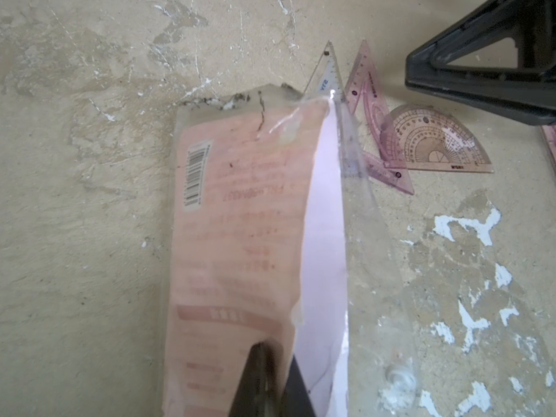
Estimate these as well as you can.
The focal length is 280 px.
Quick one: depth of the point at (x=354, y=91)?
1: 664 millimeters
2: 1169 millimeters
3: 214 millimeters
4: 377 millimeters
Answer:
3
Quick one: depth of the pink set square seen at (x=365, y=87)?
1: 441 millimeters
2: 219 millimeters
Answer:
2
Quick one: depth of the pink protractor seen at (x=436, y=143)?
1: 217 millimeters
2: 116 millimeters
3: 404 millimeters
4: 753 millimeters
Answer:
1
Quick one: depth of the point at (x=272, y=0)?
1: 226 millimeters
2: 766 millimeters
3: 417 millimeters
Answer:
1
